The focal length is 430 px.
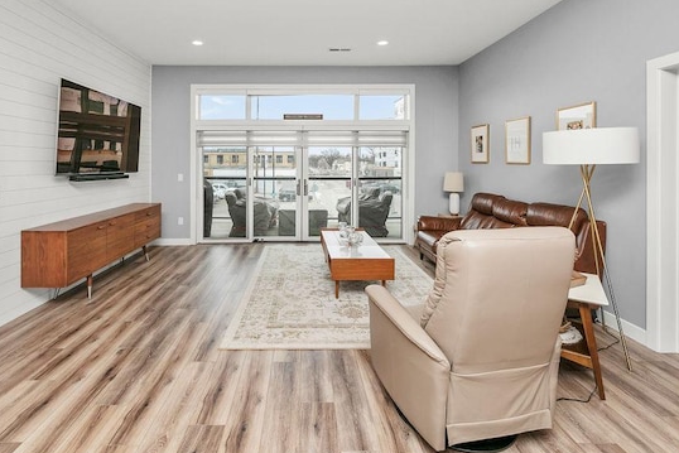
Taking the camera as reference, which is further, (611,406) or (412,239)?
(412,239)

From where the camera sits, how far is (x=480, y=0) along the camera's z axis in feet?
13.9

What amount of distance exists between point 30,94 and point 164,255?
117 inches

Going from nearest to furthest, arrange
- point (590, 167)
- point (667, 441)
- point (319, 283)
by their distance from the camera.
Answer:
point (667, 441)
point (590, 167)
point (319, 283)

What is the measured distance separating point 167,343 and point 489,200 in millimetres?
4211

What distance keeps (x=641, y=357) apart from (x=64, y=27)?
584cm

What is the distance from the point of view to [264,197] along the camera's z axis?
23.8ft

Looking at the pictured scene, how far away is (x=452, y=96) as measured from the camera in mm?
7067

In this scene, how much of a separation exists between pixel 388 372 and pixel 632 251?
2.36m

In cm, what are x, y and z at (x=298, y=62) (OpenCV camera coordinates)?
(-64, -255, 657)

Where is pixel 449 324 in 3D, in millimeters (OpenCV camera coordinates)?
(457, 409, 1827)

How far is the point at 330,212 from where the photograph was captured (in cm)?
741

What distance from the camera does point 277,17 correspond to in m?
4.59

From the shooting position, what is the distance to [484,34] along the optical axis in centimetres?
535

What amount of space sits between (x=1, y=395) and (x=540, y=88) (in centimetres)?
524

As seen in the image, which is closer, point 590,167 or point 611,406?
point 611,406

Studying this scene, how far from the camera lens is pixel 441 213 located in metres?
7.18

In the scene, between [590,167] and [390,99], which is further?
[390,99]

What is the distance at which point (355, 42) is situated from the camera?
5.57 m

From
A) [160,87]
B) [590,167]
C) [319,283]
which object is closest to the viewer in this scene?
[590,167]

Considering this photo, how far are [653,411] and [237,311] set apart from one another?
2.96 m

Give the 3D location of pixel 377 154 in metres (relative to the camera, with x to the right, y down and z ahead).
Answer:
(0.64, -1.22, 7.26)

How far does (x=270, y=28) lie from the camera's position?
4952 millimetres
